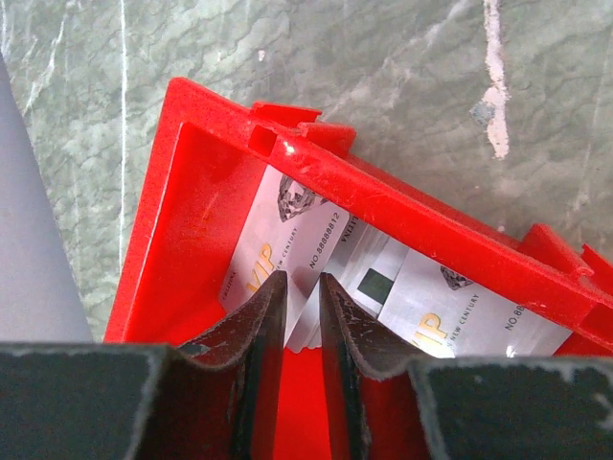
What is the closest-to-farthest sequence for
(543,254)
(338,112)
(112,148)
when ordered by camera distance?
(543,254) → (338,112) → (112,148)

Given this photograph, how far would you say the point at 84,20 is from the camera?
21.2cm

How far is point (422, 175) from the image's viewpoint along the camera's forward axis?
16.1cm

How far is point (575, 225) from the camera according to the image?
0.471 ft

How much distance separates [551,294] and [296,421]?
0.374 feet

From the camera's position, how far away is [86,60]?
217 millimetres

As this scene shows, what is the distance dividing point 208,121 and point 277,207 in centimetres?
6.0

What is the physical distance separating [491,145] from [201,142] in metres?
0.111

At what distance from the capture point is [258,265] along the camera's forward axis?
0.173m

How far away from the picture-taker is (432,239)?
9.2 centimetres

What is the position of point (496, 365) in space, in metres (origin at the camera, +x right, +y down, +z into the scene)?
(0.017, 0.012, 0.032)

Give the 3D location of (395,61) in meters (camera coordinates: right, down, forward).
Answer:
(0.037, -0.071, 0.155)

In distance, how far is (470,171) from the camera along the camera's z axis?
0.153 meters

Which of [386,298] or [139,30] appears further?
[139,30]

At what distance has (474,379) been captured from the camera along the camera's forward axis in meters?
0.032

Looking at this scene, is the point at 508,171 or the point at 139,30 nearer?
the point at 508,171

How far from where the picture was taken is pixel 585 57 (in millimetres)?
131

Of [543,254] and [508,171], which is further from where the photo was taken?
[508,171]

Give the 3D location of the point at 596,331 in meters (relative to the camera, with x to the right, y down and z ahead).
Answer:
(0.068, 0.023, 0.086)

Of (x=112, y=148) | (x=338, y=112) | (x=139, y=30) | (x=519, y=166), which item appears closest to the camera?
(x=519, y=166)

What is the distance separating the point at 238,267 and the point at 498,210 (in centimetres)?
11.8

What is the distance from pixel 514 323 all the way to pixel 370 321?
81 mm

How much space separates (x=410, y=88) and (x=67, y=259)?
28.1 centimetres
